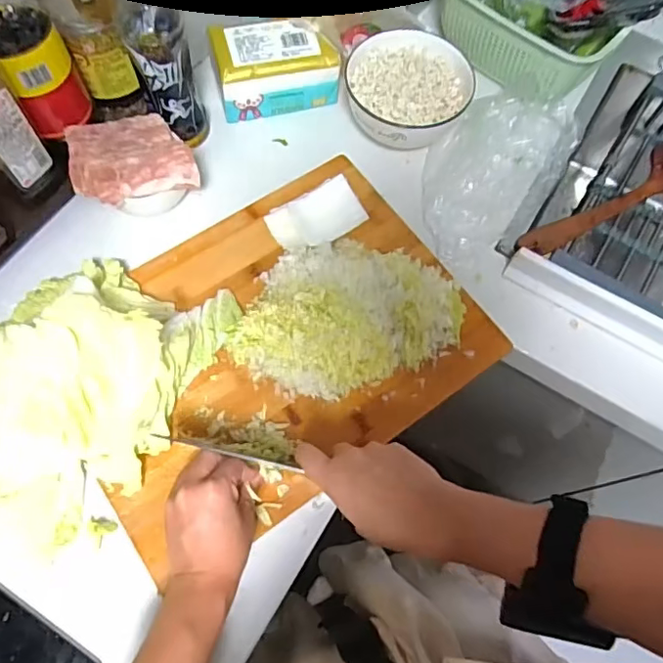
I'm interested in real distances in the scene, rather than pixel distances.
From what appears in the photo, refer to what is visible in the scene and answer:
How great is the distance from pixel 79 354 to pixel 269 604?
288mm

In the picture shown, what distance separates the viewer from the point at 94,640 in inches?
18.96

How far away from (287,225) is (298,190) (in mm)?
77

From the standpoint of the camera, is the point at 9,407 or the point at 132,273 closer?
the point at 9,407

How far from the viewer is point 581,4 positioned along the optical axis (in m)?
0.643

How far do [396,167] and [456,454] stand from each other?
31.21 inches

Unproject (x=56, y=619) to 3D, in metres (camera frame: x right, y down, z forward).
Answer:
(-0.239, 0.250, 0.485)

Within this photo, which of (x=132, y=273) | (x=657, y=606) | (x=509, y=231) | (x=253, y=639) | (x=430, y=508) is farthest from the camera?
(x=509, y=231)

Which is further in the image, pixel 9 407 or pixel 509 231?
pixel 509 231

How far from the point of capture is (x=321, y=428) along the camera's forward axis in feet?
1.806

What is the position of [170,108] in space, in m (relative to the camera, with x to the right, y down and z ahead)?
(-0.178, -0.247, 0.616)

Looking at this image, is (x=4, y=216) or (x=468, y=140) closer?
(x=4, y=216)

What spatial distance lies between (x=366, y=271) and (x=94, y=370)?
0.281 m

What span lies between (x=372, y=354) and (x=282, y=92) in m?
0.352

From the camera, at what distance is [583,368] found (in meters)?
0.710

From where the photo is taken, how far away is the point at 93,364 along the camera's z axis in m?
0.527

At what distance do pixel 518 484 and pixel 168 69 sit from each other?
1139mm

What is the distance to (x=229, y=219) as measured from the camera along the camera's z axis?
62.9cm

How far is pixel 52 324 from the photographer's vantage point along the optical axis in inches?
20.32

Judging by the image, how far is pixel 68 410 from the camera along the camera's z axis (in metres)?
0.513

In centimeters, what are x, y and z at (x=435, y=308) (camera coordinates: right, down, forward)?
(10.8, -2.4, 57.8)

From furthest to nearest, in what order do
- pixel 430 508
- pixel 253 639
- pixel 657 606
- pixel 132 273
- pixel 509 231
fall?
pixel 509 231, pixel 132 273, pixel 253 639, pixel 430 508, pixel 657 606

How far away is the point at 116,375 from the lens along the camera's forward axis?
1.733 ft
